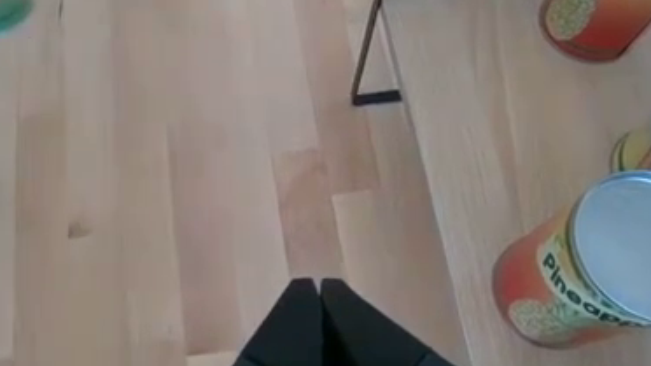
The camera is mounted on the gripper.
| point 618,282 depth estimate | 9.9 in |
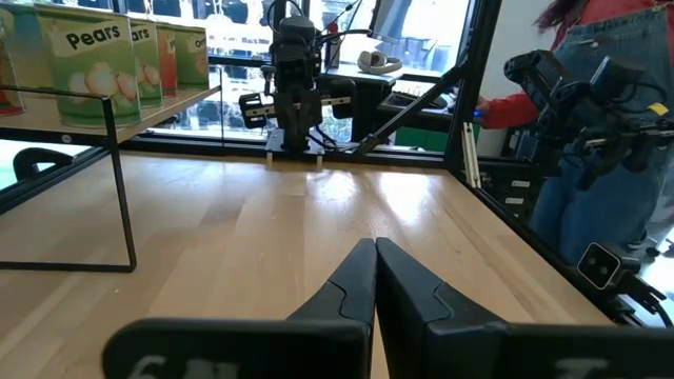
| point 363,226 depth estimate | 19.5 in |
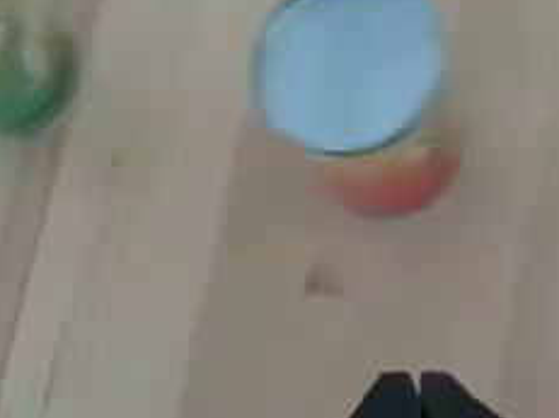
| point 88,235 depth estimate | 15.9 in |
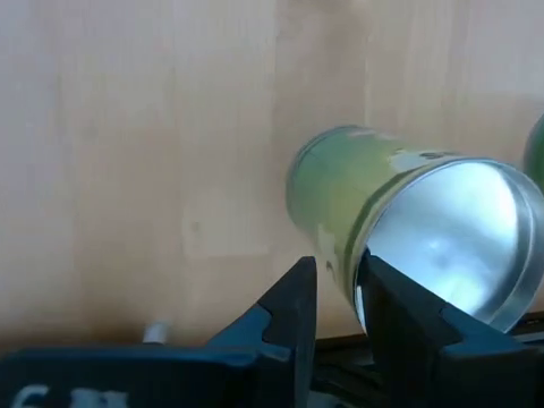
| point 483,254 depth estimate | 5.1 in |
